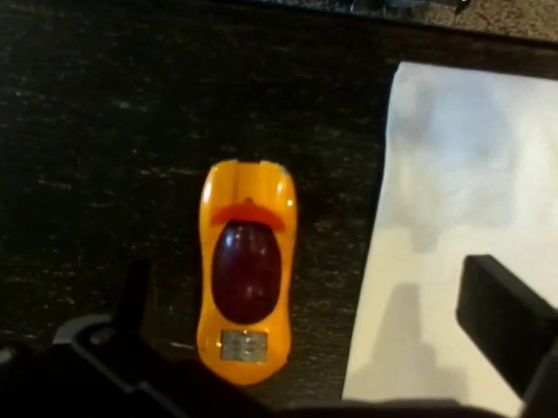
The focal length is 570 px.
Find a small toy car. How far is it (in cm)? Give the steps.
Location: (246, 354)
Edge pixels: (202, 271), (290, 273)
Apparent size = sqrt((290 - 202)^2 + (273 - 271)^2) = 88 px
Real size: about 2.7 cm
Distance from the camera = focal length * real size / apparent size = 570 * 2.7 / 88 = 17.5 cm
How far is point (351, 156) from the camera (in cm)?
18.5
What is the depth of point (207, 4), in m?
0.18
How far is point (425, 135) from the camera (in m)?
0.18
